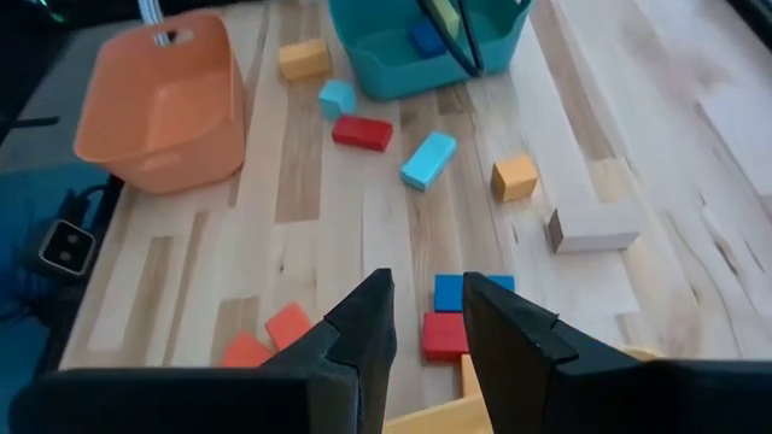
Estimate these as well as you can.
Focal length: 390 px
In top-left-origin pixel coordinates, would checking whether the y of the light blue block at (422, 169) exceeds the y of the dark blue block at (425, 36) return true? Yes
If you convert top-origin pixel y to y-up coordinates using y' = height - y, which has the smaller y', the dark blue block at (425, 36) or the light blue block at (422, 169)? The light blue block
